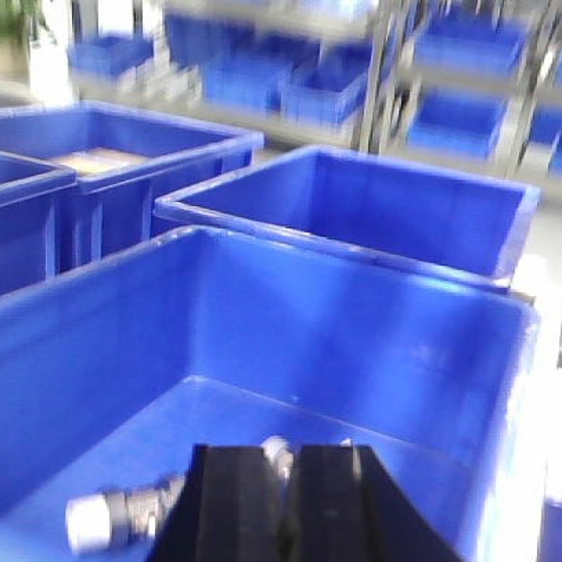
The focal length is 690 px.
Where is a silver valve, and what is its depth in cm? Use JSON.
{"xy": [123, 518], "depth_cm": 42.8}
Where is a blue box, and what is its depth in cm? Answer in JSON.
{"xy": [324, 317], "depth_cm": 63.2}
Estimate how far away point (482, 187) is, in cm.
96.5
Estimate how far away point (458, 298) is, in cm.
58.0
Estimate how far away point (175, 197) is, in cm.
68.5
